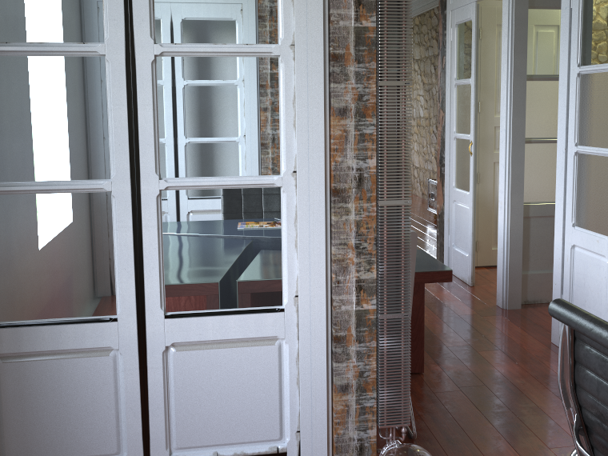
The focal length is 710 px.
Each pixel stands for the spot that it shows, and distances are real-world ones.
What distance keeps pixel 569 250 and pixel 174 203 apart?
2528mm

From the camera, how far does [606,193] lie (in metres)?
3.58

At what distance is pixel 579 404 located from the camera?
1.45 metres

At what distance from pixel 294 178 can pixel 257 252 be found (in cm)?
28

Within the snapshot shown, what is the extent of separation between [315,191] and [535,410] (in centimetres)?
170

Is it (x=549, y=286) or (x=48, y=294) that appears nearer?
(x=48, y=294)

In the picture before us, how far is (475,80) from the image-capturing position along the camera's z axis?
526 centimetres

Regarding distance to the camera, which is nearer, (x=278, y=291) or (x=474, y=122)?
(x=278, y=291)

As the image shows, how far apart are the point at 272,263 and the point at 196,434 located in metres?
0.64

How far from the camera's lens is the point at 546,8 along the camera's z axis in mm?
4695

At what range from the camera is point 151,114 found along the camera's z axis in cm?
227

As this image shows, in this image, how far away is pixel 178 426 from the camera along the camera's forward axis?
2.47 m

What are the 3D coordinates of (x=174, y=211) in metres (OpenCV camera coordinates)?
(-0.43, -0.05, 2.35)

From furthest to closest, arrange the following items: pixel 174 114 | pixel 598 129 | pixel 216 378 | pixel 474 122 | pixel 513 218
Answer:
1. pixel 474 122
2. pixel 513 218
3. pixel 598 129
4. pixel 216 378
5. pixel 174 114

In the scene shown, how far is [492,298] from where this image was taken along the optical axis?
5203 mm

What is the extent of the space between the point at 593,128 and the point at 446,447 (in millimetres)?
1857

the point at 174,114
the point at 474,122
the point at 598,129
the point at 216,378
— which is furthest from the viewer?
the point at 474,122

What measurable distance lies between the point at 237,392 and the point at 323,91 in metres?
1.07

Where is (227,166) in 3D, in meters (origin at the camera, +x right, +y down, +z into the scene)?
(-0.25, -0.20, 2.35)

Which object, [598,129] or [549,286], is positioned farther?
[549,286]

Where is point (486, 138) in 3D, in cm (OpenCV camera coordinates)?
(156, -76, 598)

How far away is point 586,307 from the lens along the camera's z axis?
3.83 m

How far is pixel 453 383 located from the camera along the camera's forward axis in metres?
3.64
